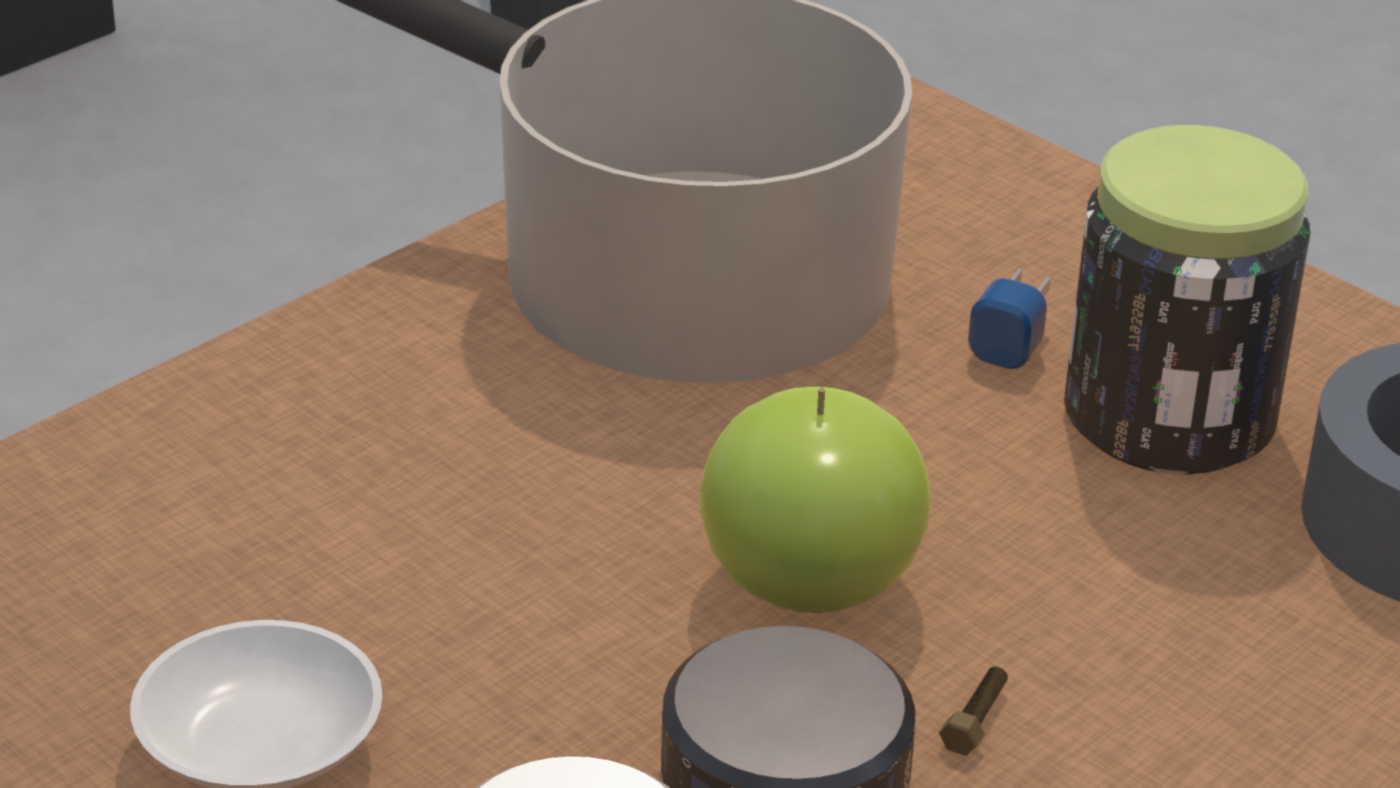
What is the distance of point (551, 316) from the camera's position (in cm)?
118.9

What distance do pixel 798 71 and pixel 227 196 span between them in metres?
1.867

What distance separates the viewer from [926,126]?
135.2cm

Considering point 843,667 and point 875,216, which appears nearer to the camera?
point 843,667

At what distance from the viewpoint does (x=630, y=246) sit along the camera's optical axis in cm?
114.2

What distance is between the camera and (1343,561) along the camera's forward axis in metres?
1.082

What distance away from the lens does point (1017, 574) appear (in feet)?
3.536

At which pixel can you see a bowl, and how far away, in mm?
(256, 704), 1001 mm

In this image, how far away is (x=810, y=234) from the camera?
114.6cm

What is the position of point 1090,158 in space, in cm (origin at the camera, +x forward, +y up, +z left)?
(316.1, 25.8, -42.9)

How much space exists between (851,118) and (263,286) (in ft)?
5.680

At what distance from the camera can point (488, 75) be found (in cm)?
327.9

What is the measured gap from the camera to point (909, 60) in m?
3.335

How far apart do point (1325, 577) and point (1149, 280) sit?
0.130 meters

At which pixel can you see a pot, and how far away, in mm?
[691, 119], 1290 mm

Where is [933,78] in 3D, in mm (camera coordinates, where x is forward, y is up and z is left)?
(3301, 362, -268)

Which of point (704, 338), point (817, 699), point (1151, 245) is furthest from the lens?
point (704, 338)

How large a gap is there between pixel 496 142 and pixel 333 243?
26.5 centimetres

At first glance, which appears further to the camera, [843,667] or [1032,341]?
[1032,341]
